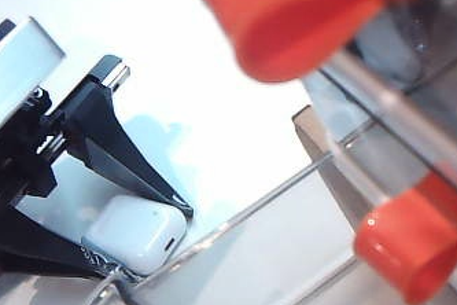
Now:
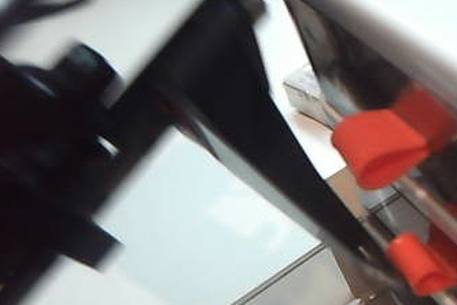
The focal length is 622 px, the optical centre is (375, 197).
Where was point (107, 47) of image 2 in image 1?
out of view
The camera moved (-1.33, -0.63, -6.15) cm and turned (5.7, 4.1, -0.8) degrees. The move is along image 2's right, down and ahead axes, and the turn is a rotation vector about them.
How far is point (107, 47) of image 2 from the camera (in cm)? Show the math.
Match in image 1: out of view, so can't triangulate
Depth ≈ 67.5 cm
